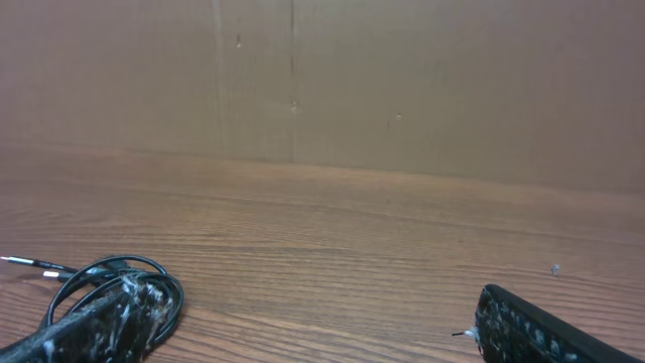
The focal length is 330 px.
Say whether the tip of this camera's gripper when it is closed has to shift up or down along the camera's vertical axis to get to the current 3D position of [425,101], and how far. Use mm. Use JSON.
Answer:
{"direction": "up", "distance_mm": 167}

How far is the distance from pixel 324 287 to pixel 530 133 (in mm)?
442

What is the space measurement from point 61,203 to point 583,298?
0.695 meters

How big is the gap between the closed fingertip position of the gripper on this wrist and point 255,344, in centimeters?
22.7

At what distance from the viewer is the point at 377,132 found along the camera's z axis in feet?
1.922

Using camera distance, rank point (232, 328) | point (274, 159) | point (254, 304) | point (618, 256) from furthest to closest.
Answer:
point (274, 159), point (618, 256), point (254, 304), point (232, 328)

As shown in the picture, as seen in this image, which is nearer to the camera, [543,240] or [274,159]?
[543,240]

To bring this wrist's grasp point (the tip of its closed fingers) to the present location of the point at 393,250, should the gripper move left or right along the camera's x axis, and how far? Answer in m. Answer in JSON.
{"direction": "right", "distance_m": 0.091}

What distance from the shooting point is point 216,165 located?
0.628 metres

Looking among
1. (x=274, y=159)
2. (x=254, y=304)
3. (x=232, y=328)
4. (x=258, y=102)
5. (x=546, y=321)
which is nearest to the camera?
(x=546, y=321)

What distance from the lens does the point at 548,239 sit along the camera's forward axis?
41.9cm

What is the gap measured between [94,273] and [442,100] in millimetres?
537

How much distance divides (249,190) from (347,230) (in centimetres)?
19.2

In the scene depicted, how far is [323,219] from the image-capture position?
46.4 centimetres

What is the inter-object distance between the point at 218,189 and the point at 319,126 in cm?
21.1

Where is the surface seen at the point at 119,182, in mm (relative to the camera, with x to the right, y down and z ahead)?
(-350, 4, 567)

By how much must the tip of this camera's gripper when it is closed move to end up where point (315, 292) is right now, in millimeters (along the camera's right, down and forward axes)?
(-4, 83, 245)

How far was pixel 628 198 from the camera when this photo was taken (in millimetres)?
514

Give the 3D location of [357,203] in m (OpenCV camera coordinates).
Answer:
(0.057, 0.036, 0.502)

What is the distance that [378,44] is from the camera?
20.86 inches

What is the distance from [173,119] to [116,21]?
0.196 metres

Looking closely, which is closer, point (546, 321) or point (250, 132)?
point (546, 321)

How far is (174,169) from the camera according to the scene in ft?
2.015

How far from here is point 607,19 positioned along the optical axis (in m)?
0.465

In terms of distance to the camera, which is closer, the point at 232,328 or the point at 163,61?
the point at 232,328

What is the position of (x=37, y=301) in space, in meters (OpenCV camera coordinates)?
(-0.285, 0.124, 0.328)

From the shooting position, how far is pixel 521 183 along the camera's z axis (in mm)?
567
